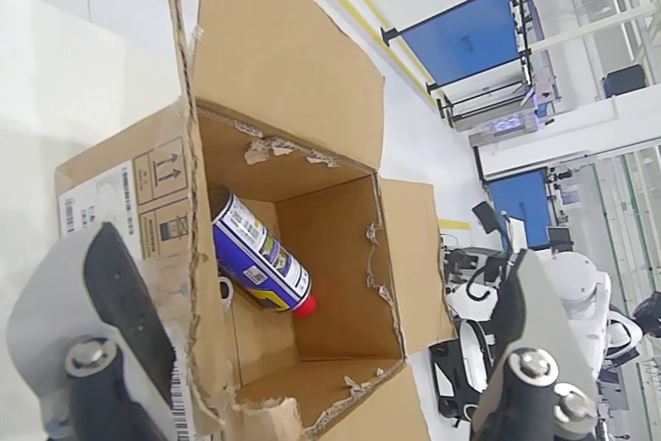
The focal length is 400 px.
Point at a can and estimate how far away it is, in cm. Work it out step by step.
Position in the image: (261, 255)
Edges: (230, 280), (275, 237)
Apparent size = sqrt((275 - 230)^2 + (280 - 237)^2) = 62 px
Physical size: about 6.7 cm
Depth = focal length * physical size / apparent size = 400 * 6.7 / 62 = 43.2 cm
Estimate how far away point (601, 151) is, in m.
4.799
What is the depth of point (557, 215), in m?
5.862
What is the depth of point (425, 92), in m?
4.485
